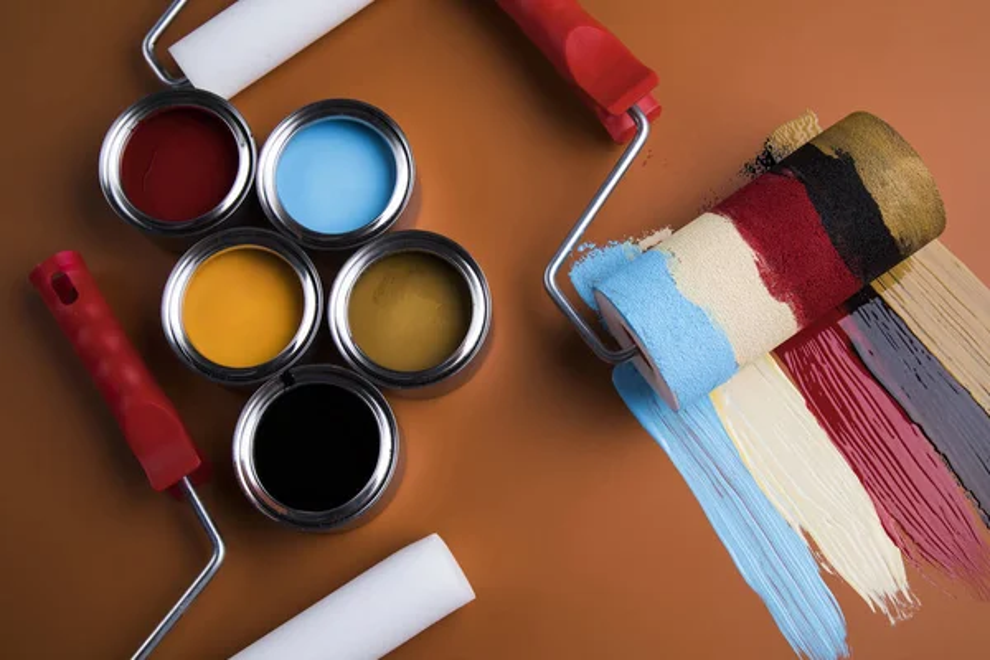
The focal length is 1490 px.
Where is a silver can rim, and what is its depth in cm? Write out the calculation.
Location: (370, 485)
Endpoints: (235, 476), (396, 423)
Span in the image = sqrt((396 - 235)^2 + (476 - 423)^2) = 169 px
Real span: about 7.4 cm
Depth = focal length * real span / span in the image = 1490 * 7.4 / 169 = 65.2 cm
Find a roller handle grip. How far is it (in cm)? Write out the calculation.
Location: (117, 370)
Endpoints: (50, 258), (182, 477)
Span in the image = sqrt((182 - 50)^2 + (477 - 258)^2) = 256 px
Real span: about 11.3 cm
Depth = focal length * real span / span in the image = 1490 * 11.3 / 256 = 65.8 cm
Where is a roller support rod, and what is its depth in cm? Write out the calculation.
Location: (583, 228)
Endpoints: (579, 334), (632, 106)
Span in the image = sqrt((632 - 579)^2 + (334 - 106)^2) = 234 px
Real span: about 10.4 cm
Depth = focal length * real span / span in the image = 1490 * 10.4 / 234 = 66.2 cm
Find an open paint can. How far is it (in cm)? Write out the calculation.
Location: (317, 449)
Endpoints: (243, 411), (395, 487)
Span in the image = sqrt((395 - 243)^2 + (487 - 411)^2) = 170 px
Real span: about 7.4 cm
Depth = focal length * real span / span in the image = 1490 * 7.4 / 170 = 64.9 cm
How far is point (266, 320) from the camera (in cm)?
66.3
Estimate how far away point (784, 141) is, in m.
0.693
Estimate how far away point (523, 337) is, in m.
0.687
